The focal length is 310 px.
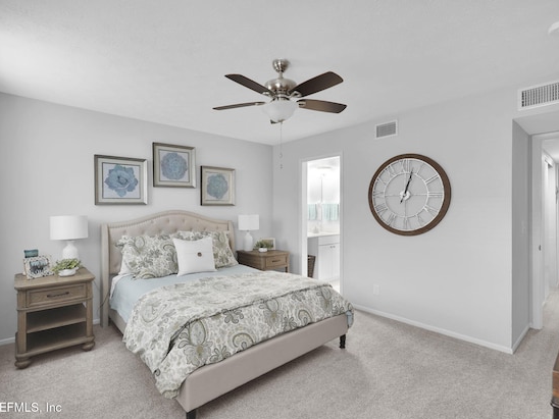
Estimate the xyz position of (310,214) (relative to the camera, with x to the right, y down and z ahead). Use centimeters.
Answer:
(64, 11, 644)

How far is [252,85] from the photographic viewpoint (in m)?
2.05

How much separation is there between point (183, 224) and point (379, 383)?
2.96m

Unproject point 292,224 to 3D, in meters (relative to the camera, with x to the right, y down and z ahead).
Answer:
(0.21, 0.25, 5.04)

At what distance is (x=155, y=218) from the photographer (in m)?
3.93

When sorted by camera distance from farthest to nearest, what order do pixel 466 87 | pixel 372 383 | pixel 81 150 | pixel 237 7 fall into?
pixel 81 150, pixel 466 87, pixel 372 383, pixel 237 7

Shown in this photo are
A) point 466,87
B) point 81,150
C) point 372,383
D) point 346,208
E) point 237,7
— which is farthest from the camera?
point 346,208

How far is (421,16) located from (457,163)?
71.9 inches

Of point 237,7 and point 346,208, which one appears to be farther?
point 346,208

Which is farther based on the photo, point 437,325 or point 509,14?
point 437,325

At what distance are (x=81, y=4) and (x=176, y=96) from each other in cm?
137

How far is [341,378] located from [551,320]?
3071 mm

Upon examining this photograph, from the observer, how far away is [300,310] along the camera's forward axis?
8.64 feet

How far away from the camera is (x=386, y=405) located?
216cm

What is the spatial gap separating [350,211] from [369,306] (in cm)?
126

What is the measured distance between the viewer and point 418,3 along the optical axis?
5.66ft

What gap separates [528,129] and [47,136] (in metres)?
5.05

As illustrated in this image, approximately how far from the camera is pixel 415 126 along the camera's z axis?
11.6ft

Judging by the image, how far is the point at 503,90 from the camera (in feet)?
9.54

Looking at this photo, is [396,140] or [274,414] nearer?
[274,414]

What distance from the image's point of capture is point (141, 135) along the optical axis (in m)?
3.90

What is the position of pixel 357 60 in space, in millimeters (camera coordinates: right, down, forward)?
(596, -1140, 2380)

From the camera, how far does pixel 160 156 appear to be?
4.05 meters
